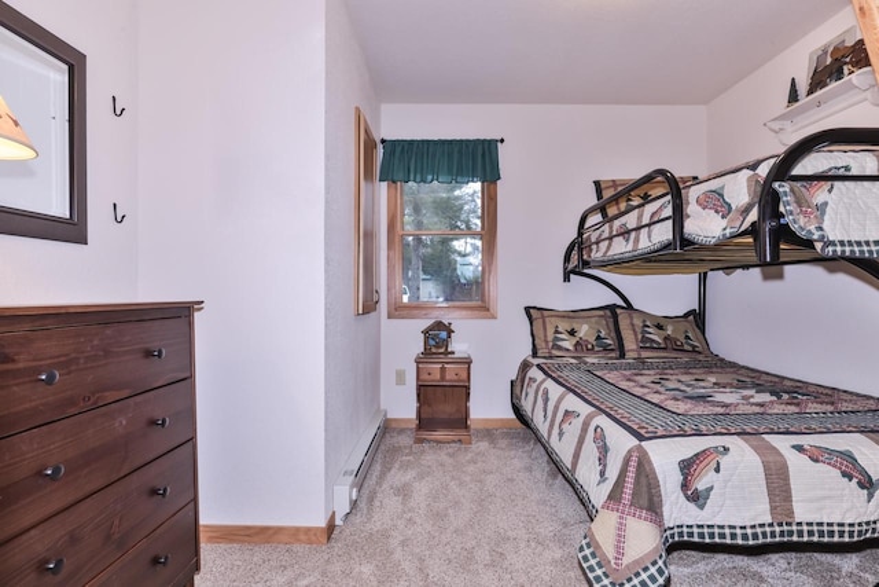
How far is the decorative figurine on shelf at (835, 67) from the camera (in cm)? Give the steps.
Opposite edges: (808, 84), (868, 55)
True size ≈ 33.3 cm
Size in the image = √((868 − 808)² + (84 − 55)²) = 67 px
Focal length ≈ 480 px
Depth = focal length × true size / size in the image = 480 × 33.3 / 67 = 238.6 cm
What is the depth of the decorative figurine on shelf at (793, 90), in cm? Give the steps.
Opposite edges: (794, 77), (791, 105)
True size ≈ 16.2 cm
Size in the image = √((794 − 791)² + (105 − 77)²) = 28 px
Depth = focal length × true size / size in the image = 480 × 16.2 / 28 = 277.7 cm
